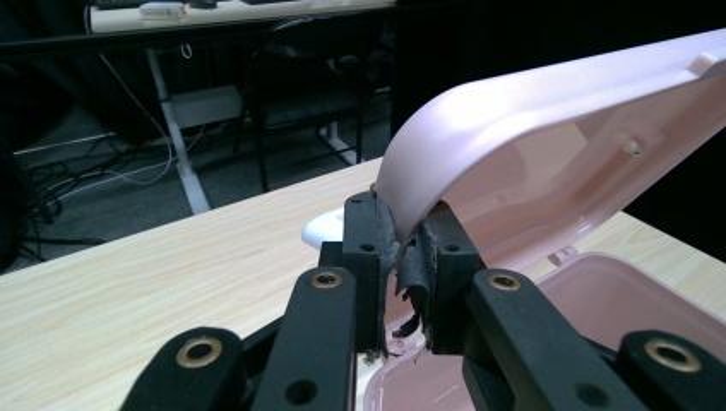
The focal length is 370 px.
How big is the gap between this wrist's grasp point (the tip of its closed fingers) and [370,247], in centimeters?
3.3

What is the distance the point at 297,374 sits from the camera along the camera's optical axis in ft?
0.164

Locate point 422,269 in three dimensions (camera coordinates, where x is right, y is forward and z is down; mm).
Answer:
(14, 85, 15)

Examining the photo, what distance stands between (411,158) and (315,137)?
79.30 inches

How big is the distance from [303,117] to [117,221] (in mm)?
861

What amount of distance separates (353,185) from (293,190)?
9.0cm

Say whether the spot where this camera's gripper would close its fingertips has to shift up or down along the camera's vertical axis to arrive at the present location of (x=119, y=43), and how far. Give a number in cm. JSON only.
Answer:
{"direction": "up", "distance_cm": 38.0}

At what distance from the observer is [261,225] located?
489 millimetres

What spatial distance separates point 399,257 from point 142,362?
1.121 feet

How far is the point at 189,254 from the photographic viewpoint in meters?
0.442

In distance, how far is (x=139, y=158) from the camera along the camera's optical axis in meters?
1.851

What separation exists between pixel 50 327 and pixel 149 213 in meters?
1.271

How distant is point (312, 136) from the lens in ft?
6.799

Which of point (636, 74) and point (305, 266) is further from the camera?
point (305, 266)

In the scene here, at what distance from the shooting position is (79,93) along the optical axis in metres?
1.608

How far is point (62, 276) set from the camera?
412 millimetres

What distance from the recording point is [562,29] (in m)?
0.907

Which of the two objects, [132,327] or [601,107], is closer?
[601,107]

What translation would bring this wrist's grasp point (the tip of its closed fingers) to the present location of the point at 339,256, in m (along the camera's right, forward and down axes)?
(-0.016, -0.025, 0.005)

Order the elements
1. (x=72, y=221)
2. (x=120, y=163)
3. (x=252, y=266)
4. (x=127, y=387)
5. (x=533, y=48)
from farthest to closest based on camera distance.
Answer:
(x=120, y=163)
(x=72, y=221)
(x=533, y=48)
(x=252, y=266)
(x=127, y=387)

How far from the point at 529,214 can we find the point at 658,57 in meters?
0.120

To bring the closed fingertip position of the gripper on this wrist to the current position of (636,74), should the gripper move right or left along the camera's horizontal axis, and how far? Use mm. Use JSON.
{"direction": "right", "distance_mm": 69}

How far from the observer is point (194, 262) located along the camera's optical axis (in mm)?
432

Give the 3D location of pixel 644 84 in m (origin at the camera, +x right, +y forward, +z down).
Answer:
(0.080, 0.104, -0.034)

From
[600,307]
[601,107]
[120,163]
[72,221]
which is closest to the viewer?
[601,107]

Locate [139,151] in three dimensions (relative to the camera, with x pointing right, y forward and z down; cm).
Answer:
(-112.7, 187.2, -27.0)

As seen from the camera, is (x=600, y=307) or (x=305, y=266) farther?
(x=305, y=266)
